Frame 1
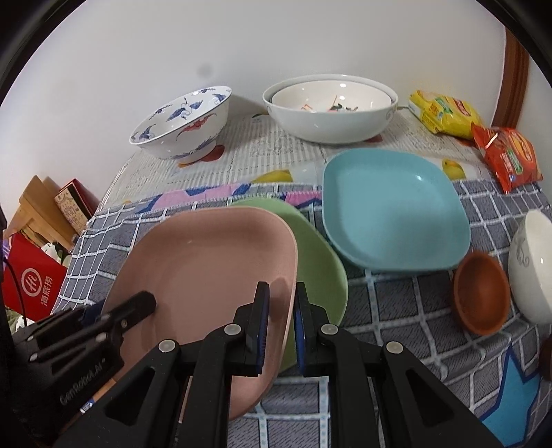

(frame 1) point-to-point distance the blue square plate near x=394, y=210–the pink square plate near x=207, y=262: 15.8 centimeters.
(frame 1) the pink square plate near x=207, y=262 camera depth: 14.7 centimeters.
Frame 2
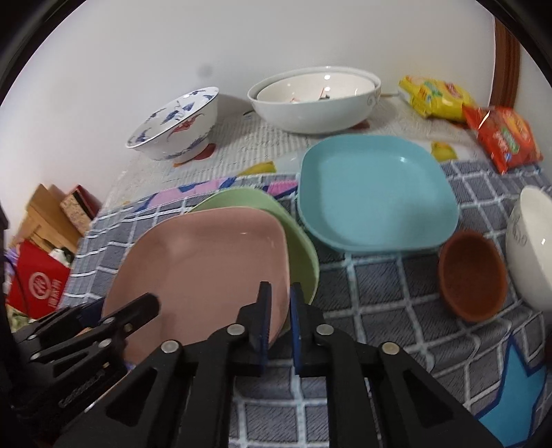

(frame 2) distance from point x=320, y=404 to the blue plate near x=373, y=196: 15.9 centimeters.
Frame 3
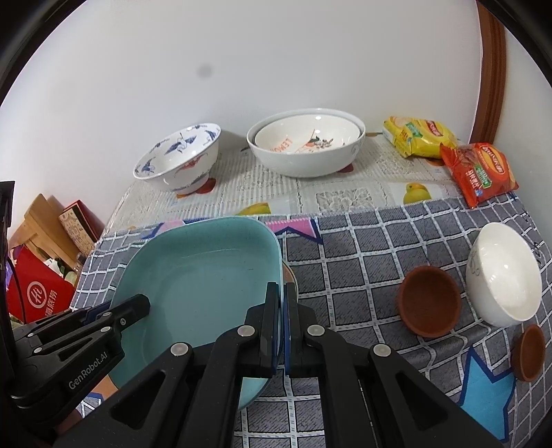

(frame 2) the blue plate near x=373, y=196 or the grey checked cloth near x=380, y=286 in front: The grey checked cloth.
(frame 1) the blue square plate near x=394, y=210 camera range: 16.5 centimeters.
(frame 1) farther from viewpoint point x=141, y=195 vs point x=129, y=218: Point x=141, y=195.
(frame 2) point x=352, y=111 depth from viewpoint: 18.4 centimeters.
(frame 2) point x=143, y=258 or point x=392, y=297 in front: Point x=392, y=297.
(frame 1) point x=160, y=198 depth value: 22.5 centimeters.
